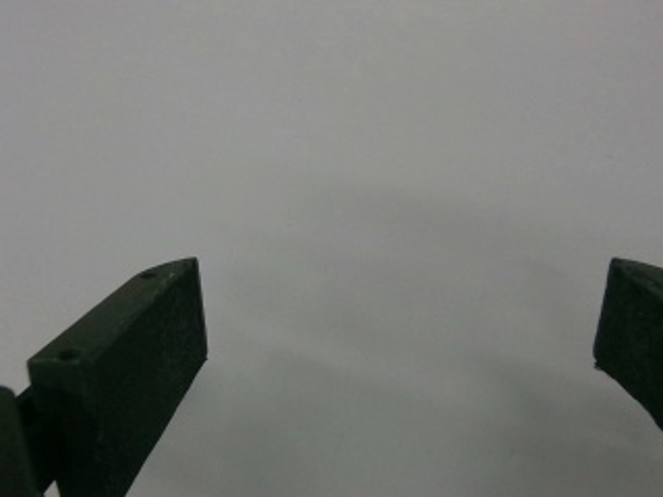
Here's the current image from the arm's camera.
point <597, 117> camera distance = 17cm
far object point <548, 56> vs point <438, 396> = point <548, 56>
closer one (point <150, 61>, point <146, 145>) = point <146, 145>
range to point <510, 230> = 14cm
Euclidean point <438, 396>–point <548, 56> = 17cm
